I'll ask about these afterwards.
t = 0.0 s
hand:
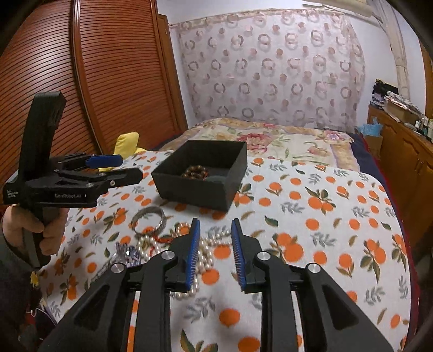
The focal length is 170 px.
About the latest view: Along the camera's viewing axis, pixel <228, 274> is 6.6 in out.
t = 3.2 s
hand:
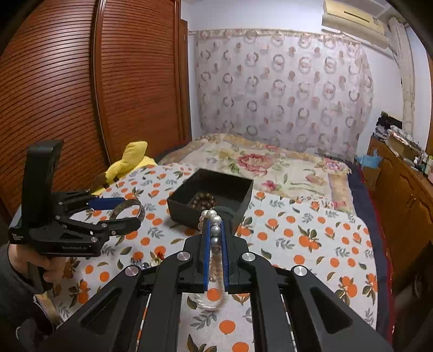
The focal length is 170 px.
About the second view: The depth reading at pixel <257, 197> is 15.0 in.
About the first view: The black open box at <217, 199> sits 9.2 in from the camera.
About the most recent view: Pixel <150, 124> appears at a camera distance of 41.0 in.
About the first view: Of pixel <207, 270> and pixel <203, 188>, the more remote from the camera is pixel <203, 188>.
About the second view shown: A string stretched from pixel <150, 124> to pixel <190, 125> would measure 53.9 in.
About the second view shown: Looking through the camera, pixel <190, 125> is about 92.0 in away.
